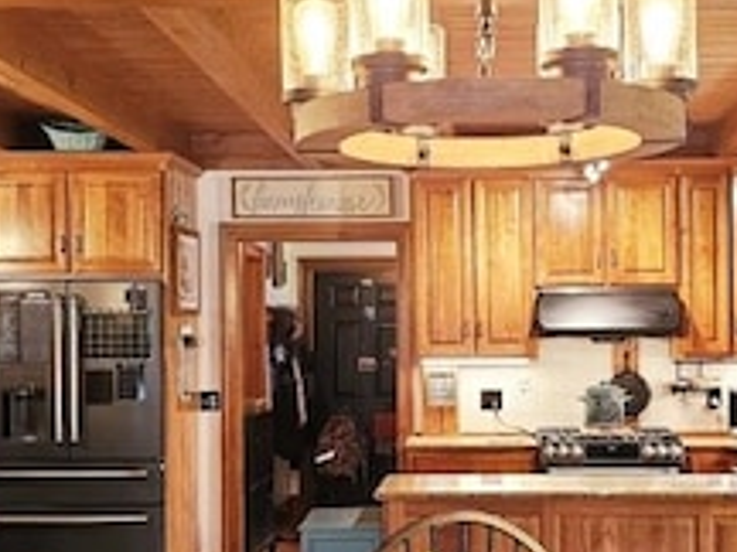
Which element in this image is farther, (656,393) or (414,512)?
(656,393)

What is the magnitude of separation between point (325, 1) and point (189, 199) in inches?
215

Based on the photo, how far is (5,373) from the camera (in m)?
6.88

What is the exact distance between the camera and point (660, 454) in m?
6.89

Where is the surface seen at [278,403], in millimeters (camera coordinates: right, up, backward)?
(-658, -944, -10300)

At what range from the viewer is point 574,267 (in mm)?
7514

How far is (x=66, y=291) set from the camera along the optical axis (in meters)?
6.86

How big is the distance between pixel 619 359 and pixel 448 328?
0.98m

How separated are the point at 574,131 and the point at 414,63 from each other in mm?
460

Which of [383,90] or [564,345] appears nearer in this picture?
[383,90]

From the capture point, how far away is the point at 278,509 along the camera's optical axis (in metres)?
10.1

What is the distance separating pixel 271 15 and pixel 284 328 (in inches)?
214

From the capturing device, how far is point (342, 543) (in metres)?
4.90

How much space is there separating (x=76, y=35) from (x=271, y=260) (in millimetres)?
4773

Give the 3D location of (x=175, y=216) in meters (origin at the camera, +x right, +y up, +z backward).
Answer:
(-0.97, 0.30, -7.23)

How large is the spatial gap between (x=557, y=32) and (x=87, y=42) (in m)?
3.74

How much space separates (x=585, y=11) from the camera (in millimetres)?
2123

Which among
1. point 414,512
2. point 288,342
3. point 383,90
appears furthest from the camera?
point 288,342

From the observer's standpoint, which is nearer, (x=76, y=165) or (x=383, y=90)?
(x=383, y=90)

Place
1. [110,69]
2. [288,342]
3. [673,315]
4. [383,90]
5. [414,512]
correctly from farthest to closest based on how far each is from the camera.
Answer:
[288,342], [673,315], [110,69], [414,512], [383,90]

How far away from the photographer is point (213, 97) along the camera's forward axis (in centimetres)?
669

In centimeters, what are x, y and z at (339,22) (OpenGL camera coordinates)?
(-5, 42, -236)

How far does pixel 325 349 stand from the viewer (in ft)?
37.1
